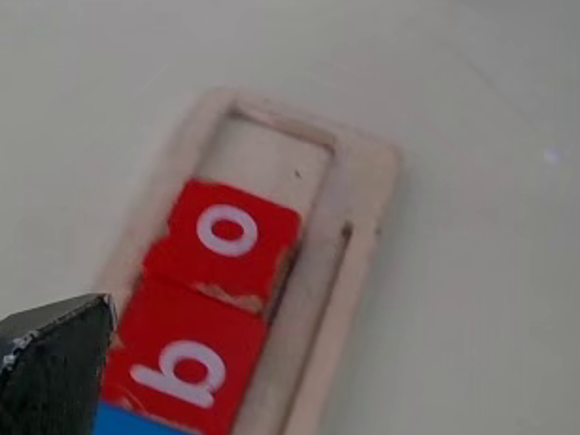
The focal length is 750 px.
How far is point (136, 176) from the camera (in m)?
0.194
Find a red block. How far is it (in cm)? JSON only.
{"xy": [229, 244], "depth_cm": 18.1}
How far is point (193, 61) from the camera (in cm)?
21.8
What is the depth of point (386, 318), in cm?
18.8
